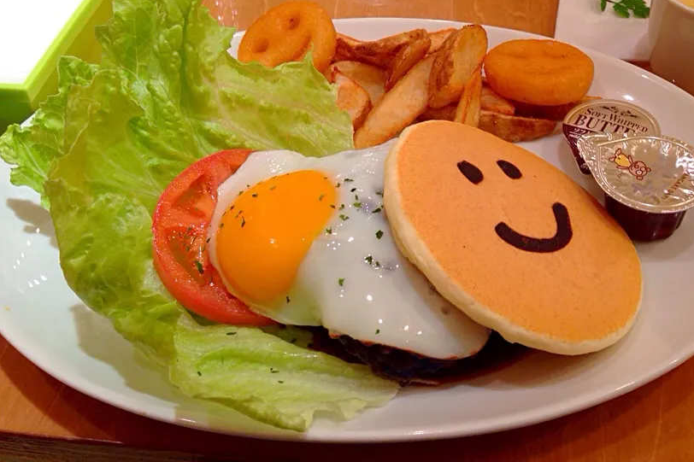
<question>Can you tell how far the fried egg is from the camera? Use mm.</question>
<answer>334</answer>
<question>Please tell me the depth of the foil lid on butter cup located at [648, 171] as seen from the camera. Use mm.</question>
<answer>375</answer>
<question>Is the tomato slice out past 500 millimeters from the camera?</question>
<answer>No.</answer>
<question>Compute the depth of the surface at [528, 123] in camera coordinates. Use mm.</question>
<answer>418</answer>
